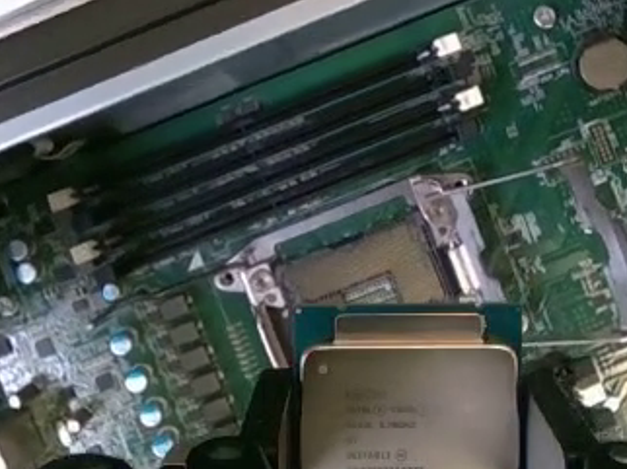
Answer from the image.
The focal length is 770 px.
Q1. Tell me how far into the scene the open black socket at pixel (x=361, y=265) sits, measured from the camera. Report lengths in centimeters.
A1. ~29 cm

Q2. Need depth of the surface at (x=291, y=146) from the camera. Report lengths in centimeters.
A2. ~29 cm

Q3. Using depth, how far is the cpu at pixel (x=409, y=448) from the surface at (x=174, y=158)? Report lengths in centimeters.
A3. ~18 cm

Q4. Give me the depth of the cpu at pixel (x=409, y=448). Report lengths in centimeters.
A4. ~14 cm

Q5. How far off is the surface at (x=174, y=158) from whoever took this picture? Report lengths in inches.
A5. ~11 in

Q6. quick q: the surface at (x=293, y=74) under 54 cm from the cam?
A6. Yes

